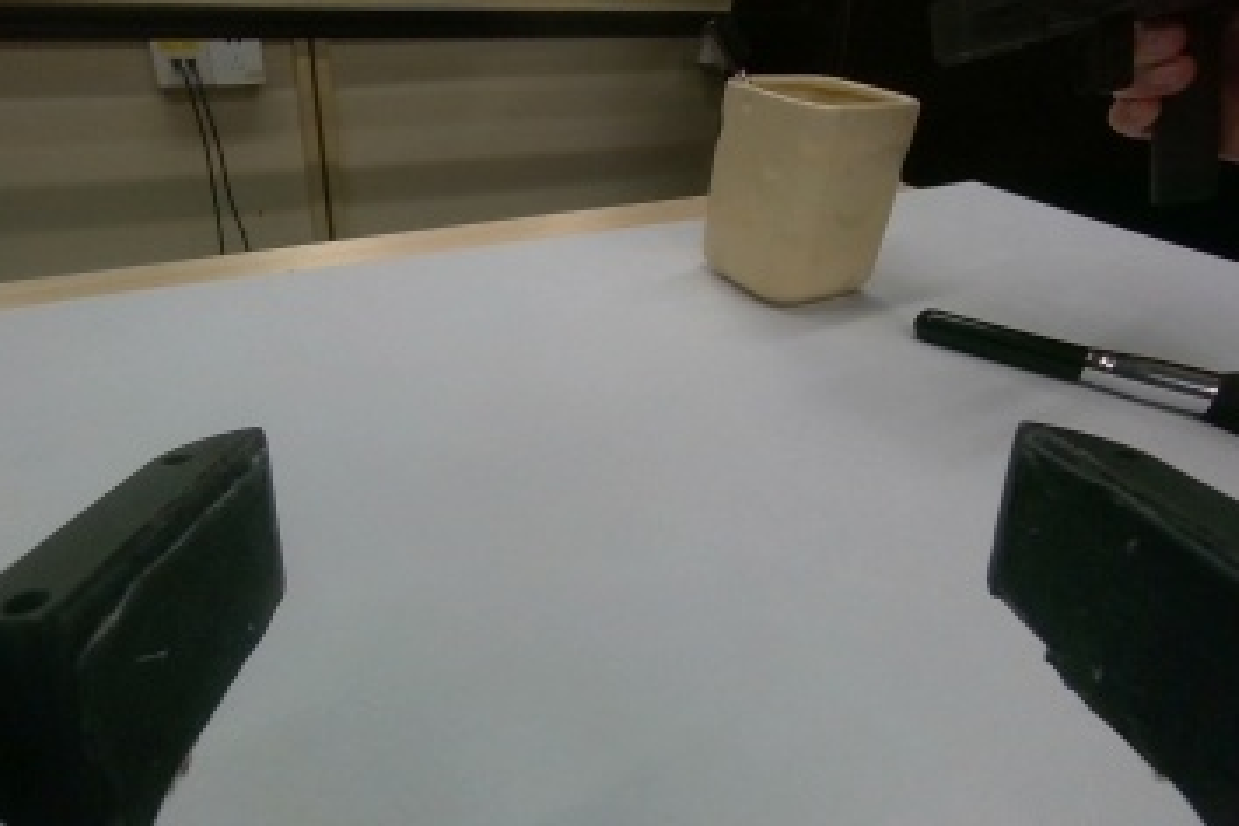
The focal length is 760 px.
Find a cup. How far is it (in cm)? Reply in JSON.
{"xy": [813, 134], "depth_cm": 37.0}
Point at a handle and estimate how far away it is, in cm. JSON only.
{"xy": [1184, 131], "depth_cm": 33.3}
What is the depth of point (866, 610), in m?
0.235
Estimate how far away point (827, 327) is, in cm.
40.5
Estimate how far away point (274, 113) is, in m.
1.370
